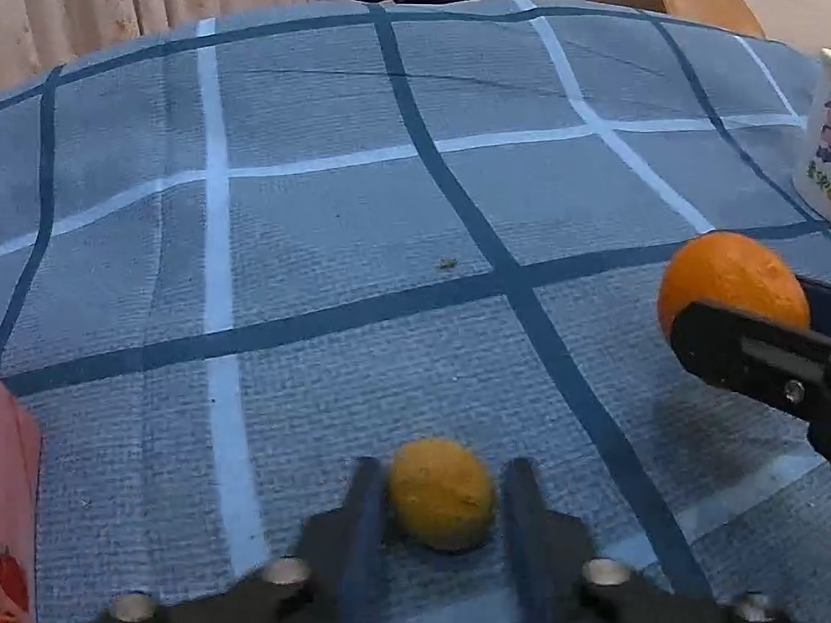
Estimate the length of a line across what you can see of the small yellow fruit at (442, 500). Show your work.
True size ≈ 2.7 cm
Edges: (442, 437), (442, 552)
Size in pixels = 552 − 437 = 115 px
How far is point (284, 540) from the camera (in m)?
0.119
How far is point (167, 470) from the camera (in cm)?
13.0
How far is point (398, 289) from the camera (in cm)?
18.0
